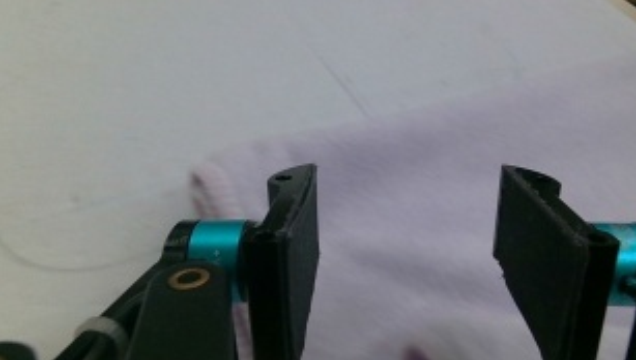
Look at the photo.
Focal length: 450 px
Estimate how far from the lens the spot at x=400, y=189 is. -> 7.3 in
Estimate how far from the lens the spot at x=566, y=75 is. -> 10.9 in
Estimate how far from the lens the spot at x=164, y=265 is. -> 3.1 in
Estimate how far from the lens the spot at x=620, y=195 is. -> 8.4 in
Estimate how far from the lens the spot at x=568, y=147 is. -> 9.1 in
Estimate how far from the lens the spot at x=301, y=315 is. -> 3.3 in
